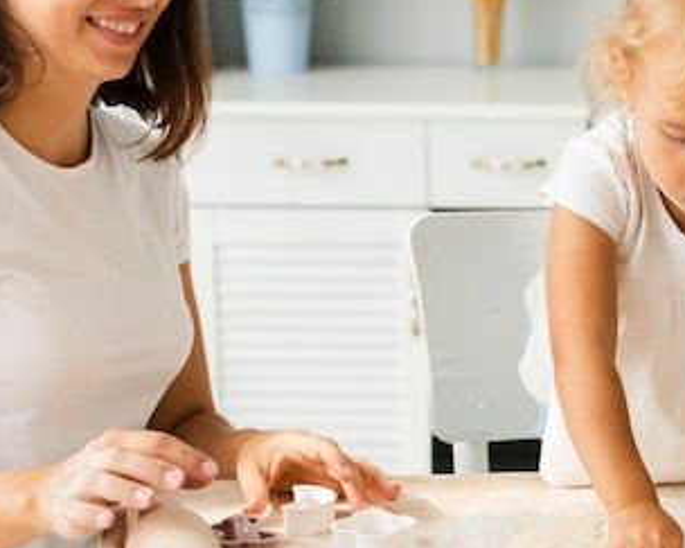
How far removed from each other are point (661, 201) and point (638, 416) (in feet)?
0.66

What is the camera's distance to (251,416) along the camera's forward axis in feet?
9.79

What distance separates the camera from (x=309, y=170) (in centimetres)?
285

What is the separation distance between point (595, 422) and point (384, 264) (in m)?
1.62

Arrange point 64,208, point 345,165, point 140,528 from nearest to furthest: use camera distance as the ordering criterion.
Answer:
1. point 140,528
2. point 64,208
3. point 345,165

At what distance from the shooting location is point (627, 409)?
53.5 inches

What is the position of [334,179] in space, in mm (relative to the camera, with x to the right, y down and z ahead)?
(-14, -171, 2854)

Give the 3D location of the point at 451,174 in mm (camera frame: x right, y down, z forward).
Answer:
(196, -177, 2830)

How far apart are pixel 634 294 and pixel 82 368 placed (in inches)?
19.9

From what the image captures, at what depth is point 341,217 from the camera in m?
2.87

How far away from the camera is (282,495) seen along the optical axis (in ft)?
4.24

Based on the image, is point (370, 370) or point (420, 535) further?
point (370, 370)

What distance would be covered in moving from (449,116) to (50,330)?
5.19 feet

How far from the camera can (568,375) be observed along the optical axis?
1.34 metres

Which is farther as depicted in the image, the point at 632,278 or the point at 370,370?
the point at 370,370

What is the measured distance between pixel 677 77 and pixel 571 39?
2.11 meters

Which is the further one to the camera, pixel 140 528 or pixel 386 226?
pixel 386 226

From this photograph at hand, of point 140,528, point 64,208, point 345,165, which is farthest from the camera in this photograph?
point 345,165

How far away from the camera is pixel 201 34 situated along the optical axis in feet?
5.02

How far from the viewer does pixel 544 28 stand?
337 centimetres

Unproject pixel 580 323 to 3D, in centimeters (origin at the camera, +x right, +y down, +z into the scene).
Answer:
(21, 4, 137)

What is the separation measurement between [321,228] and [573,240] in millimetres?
1494

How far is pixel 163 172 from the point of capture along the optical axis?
150cm
